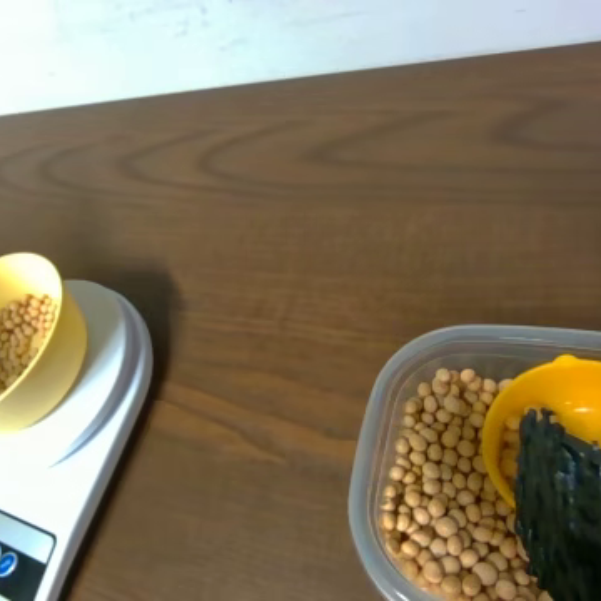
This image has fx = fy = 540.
In the pointing direction, the distance still to close between the jaws and the pale-yellow bowl at pixel 19,274 is 10.4 inches.
The remaining forward travel before the fingers are even with the white scale at pixel 40,468 is 7.0 inches.
In the left-right direction, the white scale at pixel 40,468 is displaced from the claw by 4.4 inches to the left.
To bring the tool in line with the pale-yellow bowl at pixel 19,274, nudge it left.
